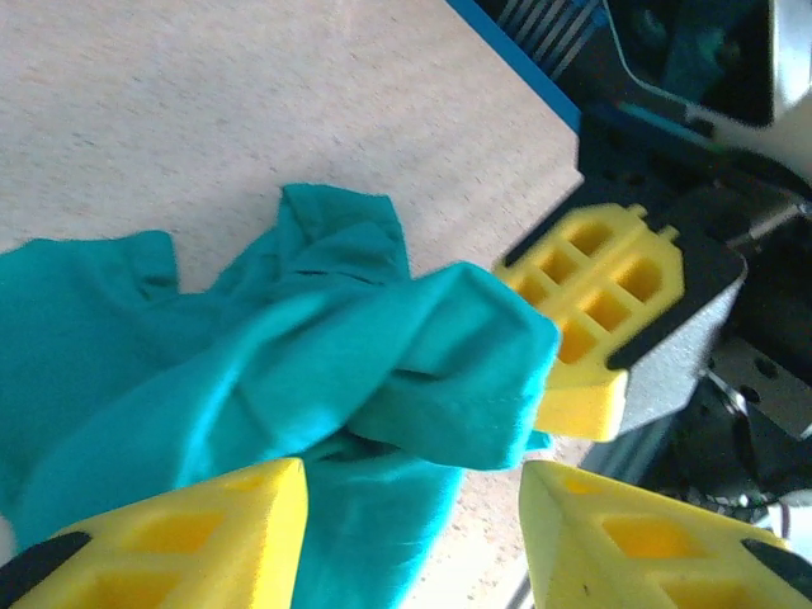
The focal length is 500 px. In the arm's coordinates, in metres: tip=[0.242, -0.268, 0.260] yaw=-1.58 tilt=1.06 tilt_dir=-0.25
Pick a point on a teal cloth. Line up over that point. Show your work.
Teal cloth: pixel (348, 405)
Where the gripper would land: (248, 558)
Error right in the picture ≈ -0.010 m (as if seen from straight overhead; perspective puts the point's pixel right of the landing spot)
Error up in the picture ≈ 0.019 m
Picture right, in the arm's axes = (cos(yaw), sin(yaw)) = (cos(-1.58), sin(-1.58)) = (-0.009, -1.000)
Picture up, in the arm's axes = (-sin(yaw), cos(yaw)) = (1.000, -0.009)
Move = error right × picture right + error up × picture up = -0.010 × (-0.009, -1.000) + 0.019 × (1.000, -0.009) = (0.019, 0.010) m
New position = tip + move = (0.242, -0.268) + (0.019, 0.010) = (0.261, -0.258) m
Length of the move = √(0.019² + 0.010²) = 0.021 m
Lined up already (within 0.02 m)? 0.021 ≥ 0.02, so no
